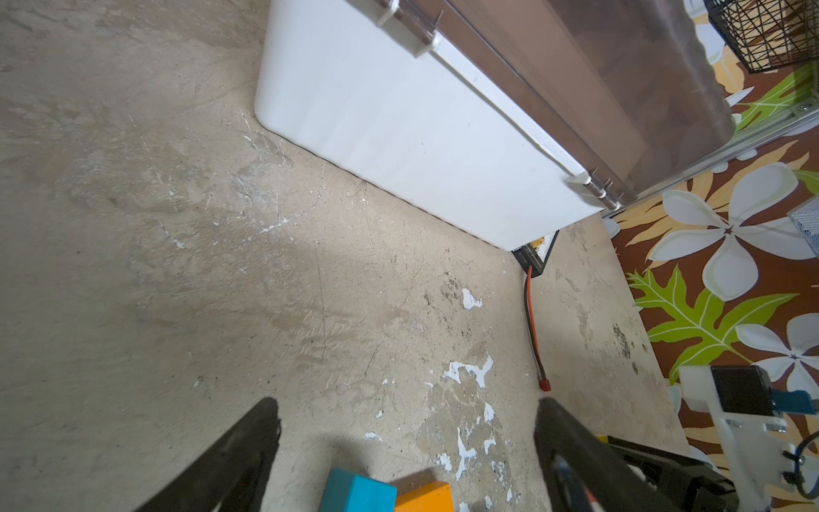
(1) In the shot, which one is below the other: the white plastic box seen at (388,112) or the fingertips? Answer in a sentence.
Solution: The fingertips appear below the white plastic box seen at (388,112) in the shot.
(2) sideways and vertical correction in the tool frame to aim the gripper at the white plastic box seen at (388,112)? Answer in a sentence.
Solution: To center the white plastic box seen at (388,112) on the tool axis, the gripper moves 0.011 m left and 0.080 m up.
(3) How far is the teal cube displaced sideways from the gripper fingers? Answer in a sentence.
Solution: The lateral move that lines the hand up with the teal cube is 0.027 m left.
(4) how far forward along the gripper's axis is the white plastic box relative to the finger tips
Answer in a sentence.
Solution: Only counting the approach direction, the white plastic box is forward of the fingertip plane by 0.158 m.
